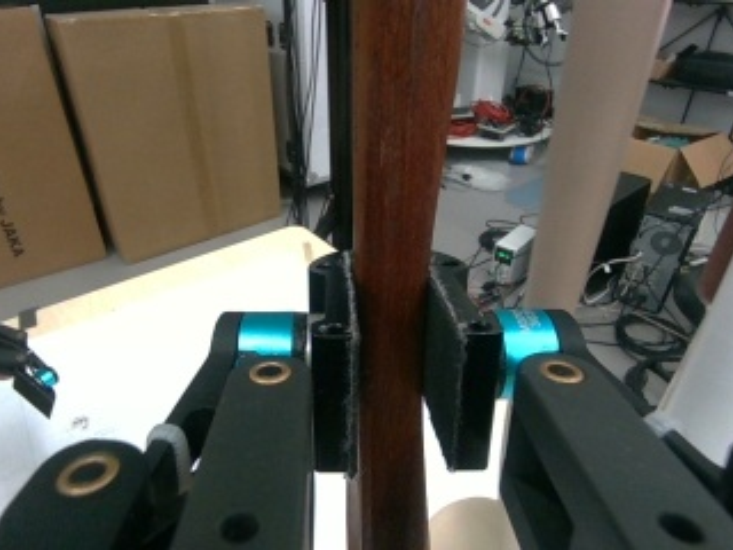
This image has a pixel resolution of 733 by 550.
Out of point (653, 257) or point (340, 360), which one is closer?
point (340, 360)

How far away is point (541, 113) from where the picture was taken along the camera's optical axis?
3.15m

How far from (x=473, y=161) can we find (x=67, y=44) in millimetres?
2108

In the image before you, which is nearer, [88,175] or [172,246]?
[88,175]

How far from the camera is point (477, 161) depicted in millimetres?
2928

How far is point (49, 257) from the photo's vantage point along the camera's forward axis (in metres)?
1.84

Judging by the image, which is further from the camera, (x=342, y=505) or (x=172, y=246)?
(x=172, y=246)

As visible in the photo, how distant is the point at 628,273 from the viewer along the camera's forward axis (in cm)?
168.1

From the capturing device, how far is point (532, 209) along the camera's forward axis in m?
2.42

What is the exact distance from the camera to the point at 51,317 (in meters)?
0.65

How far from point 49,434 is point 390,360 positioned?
1.704 feet

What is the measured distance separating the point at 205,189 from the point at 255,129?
1.083 feet

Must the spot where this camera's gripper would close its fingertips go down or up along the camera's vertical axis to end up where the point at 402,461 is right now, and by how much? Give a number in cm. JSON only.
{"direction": "down", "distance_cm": 3.0}

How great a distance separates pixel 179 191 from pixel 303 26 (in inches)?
32.47

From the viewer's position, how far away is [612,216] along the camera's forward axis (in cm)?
163.6

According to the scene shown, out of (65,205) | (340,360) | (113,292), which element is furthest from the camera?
(65,205)

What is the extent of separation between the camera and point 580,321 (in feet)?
5.55

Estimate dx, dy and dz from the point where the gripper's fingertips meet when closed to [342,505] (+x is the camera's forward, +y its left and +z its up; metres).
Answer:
(0.307, 0.022, -0.189)

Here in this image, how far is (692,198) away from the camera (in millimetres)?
1672

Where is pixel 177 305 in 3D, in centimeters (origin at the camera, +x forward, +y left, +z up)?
(65.5, 25.5, -4.2)

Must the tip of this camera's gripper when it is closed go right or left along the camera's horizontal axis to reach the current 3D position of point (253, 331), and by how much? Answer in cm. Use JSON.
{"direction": "left", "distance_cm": 2.0}

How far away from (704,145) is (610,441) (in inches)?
109.25

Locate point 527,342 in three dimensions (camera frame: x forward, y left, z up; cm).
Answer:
(8.1, -2.5, -1.1)

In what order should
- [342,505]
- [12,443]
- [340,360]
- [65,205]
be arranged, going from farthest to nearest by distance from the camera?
[65,205]
[12,443]
[342,505]
[340,360]

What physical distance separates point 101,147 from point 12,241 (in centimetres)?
49.0

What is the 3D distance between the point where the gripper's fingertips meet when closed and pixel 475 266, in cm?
194.9

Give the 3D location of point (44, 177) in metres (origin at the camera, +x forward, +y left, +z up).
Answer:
(1.727, 1.173, 0.355)
